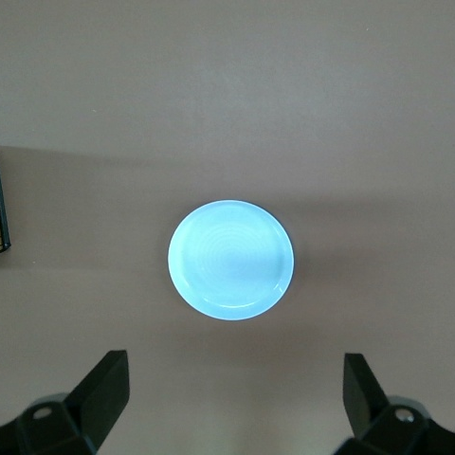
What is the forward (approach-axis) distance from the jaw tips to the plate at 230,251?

0.387 m

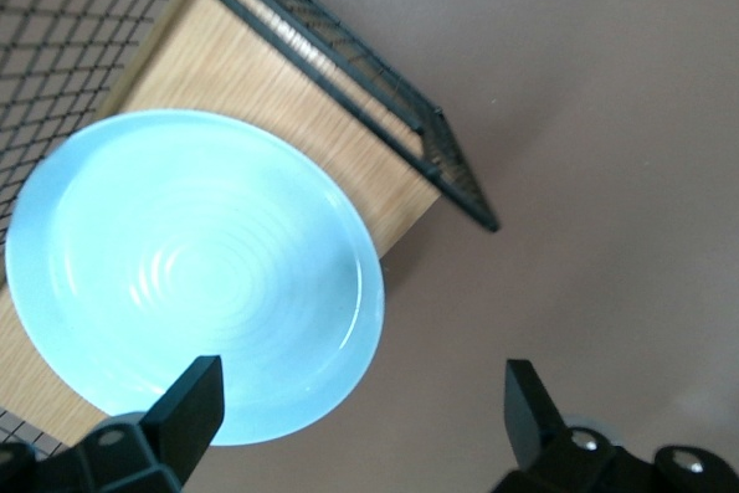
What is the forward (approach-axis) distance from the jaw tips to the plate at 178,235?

0.083 m

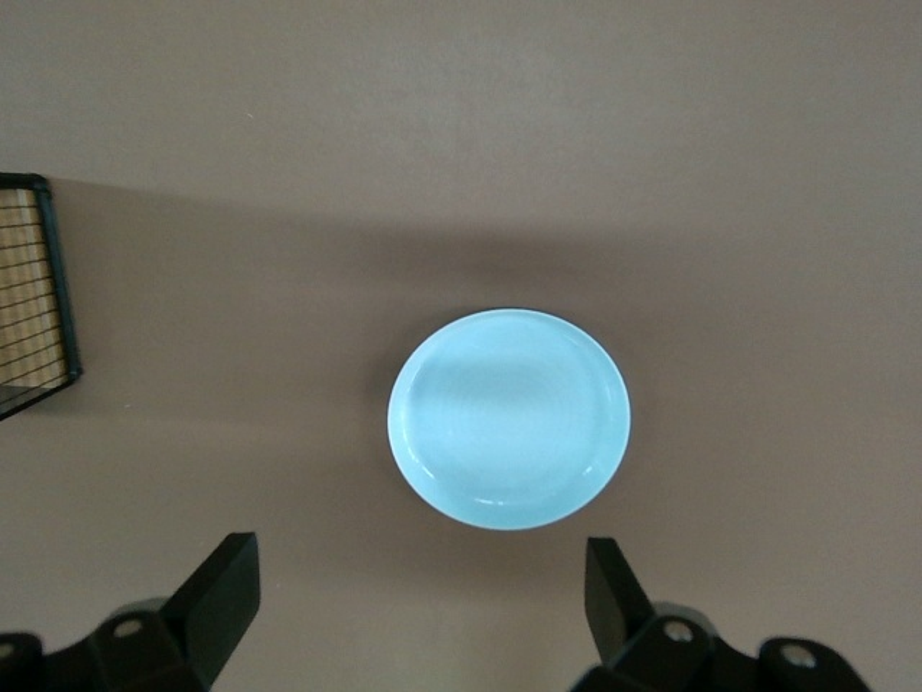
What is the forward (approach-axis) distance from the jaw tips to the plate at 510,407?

0.273 m

